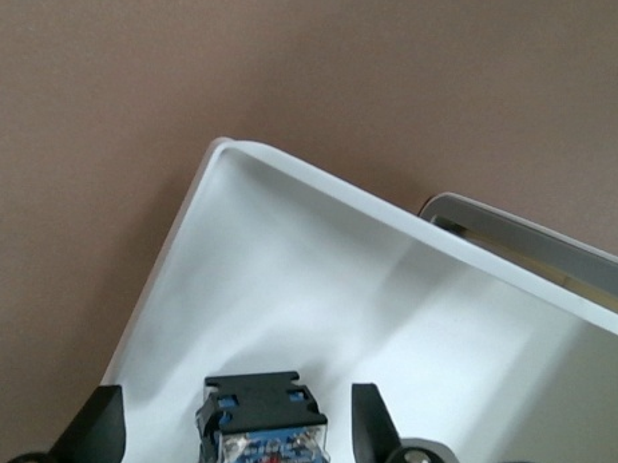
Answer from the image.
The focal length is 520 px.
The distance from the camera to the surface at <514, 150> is 11 inches.
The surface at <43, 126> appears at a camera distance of 8 inches.
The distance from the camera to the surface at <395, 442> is 5 inches.
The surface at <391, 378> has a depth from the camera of 8 inches.
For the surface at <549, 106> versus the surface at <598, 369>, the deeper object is the surface at <549, 106>.
